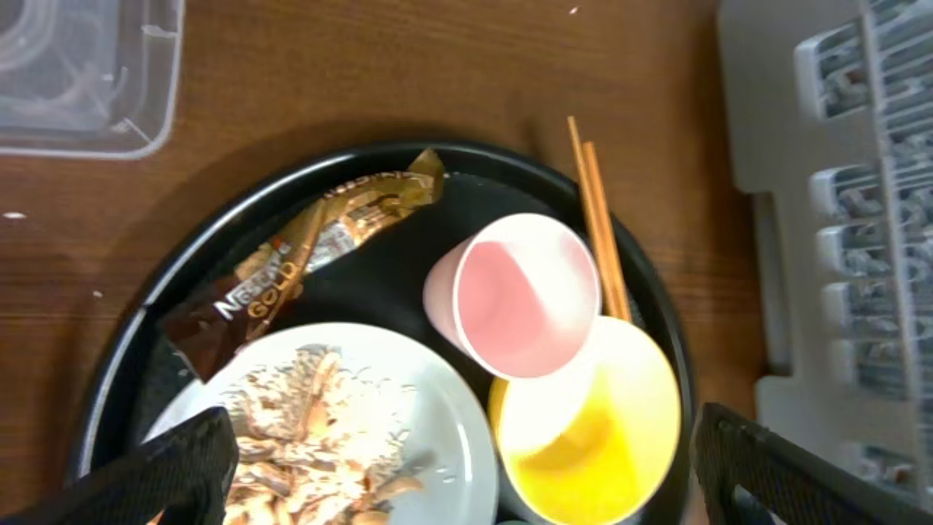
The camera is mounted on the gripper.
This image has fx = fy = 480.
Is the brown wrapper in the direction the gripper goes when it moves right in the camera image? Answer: no
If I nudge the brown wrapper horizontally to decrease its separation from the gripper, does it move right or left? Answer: right
